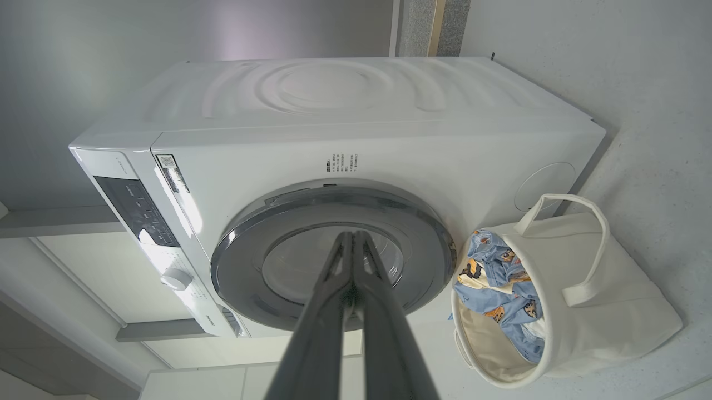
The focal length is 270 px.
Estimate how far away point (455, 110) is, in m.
0.47
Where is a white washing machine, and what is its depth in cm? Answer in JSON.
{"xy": [258, 156], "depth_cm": 40.0}
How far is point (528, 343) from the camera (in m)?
0.46
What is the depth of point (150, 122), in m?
0.44
